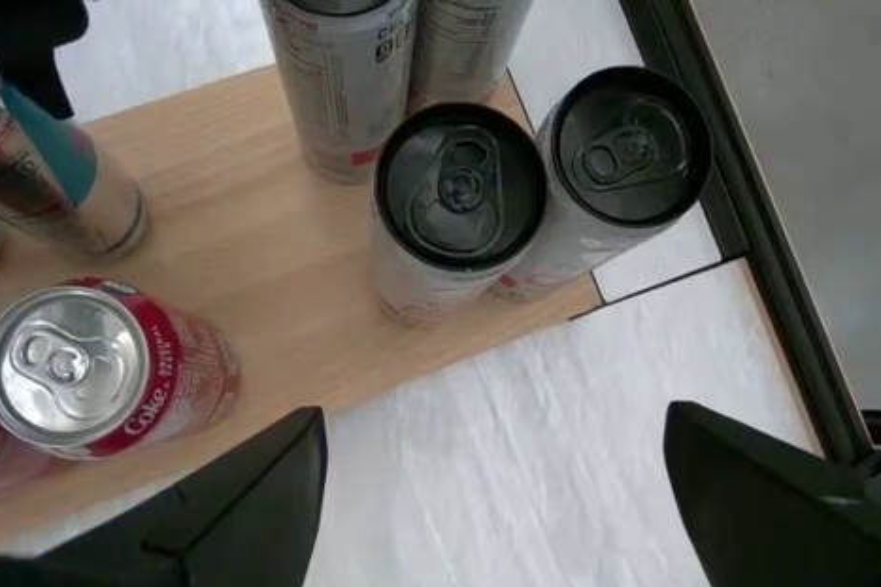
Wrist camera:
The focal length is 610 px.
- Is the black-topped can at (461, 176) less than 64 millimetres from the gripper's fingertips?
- No
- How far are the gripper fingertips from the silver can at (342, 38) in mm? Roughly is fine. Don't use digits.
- One hundred fifty-eight millimetres
